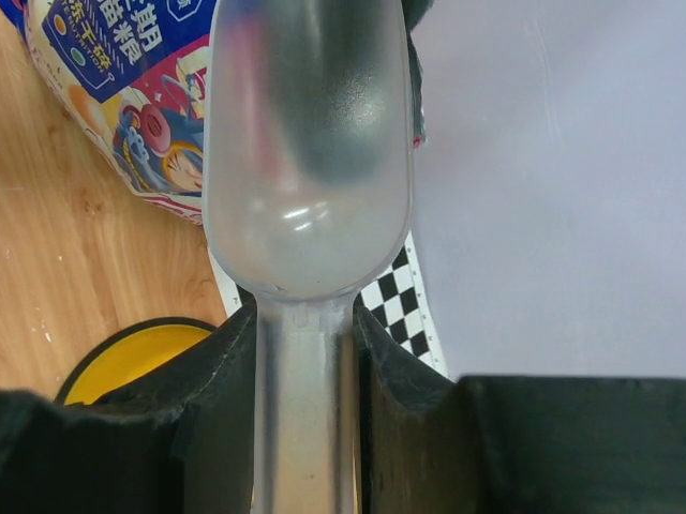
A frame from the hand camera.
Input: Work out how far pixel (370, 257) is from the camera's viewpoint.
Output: about 0.122 meters
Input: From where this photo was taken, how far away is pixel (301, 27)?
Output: about 0.116 meters
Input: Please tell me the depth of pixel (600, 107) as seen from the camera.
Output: about 0.516 meters
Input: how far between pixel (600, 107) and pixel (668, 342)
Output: about 0.272 meters
